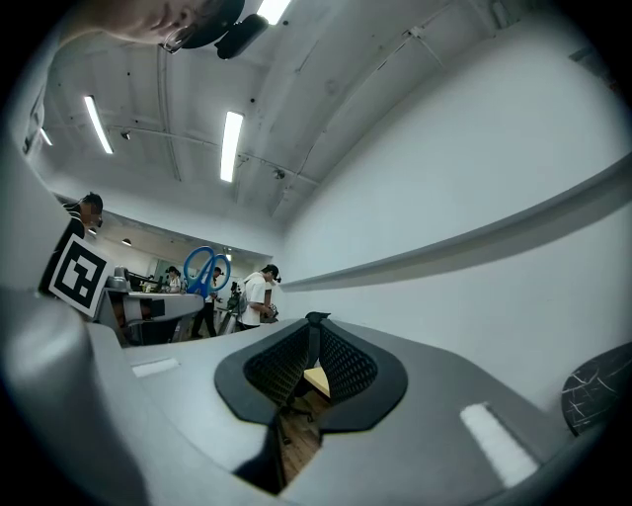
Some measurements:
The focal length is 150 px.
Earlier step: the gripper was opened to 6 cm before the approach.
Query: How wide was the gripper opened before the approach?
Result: The gripper was opened to 6 cm.
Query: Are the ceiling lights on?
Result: Yes, the ceiling lights are on.
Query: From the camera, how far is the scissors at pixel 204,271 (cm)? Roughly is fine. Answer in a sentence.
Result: Seen from the camera, the scissors at pixel 204,271 lies at a depth of 20 cm.
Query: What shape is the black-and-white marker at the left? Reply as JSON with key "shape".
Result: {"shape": "square"}
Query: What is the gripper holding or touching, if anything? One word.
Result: Nothing
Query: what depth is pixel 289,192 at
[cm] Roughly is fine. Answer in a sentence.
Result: The distance between the lens and pixel 289,192 is 259 cm.
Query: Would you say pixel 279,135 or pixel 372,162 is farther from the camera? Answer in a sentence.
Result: Of pixel 279,135 and pixel 372,162, the one with the larger depth is pixel 279,135.
